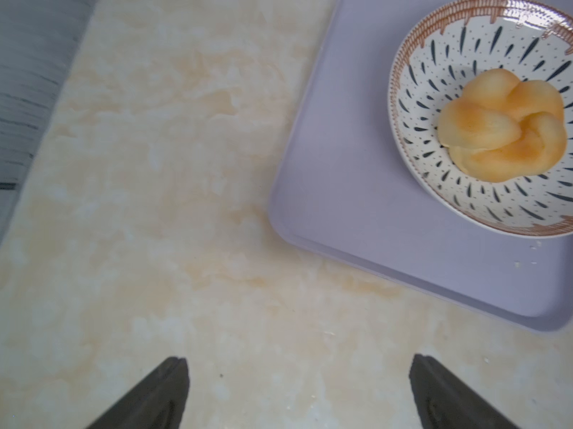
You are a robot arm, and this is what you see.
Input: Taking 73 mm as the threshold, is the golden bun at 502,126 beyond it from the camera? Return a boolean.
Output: True
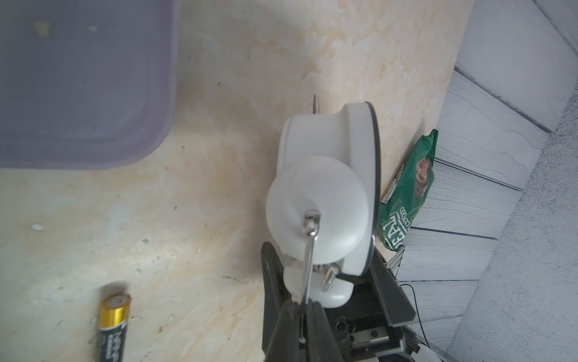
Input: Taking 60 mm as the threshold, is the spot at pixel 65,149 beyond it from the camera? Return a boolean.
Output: True
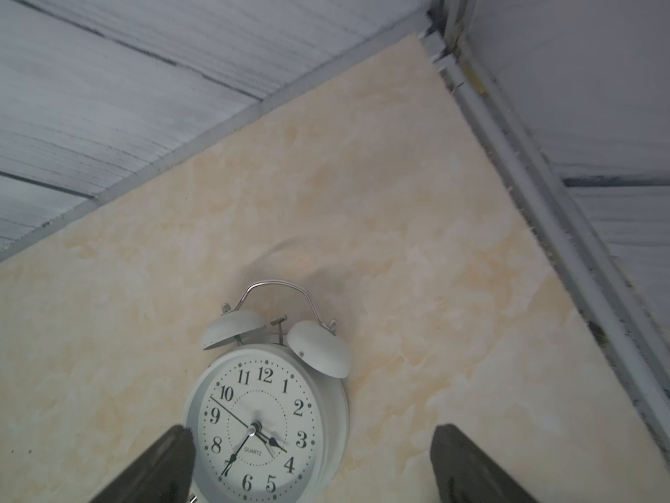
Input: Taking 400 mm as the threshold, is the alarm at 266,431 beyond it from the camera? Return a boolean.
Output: False
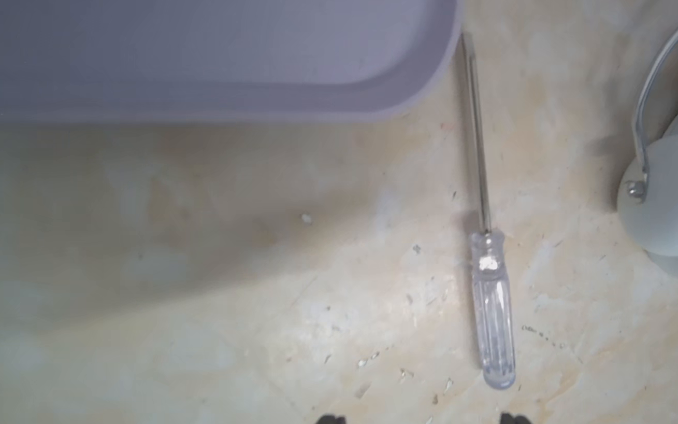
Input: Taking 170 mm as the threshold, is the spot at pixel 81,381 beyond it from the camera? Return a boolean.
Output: False
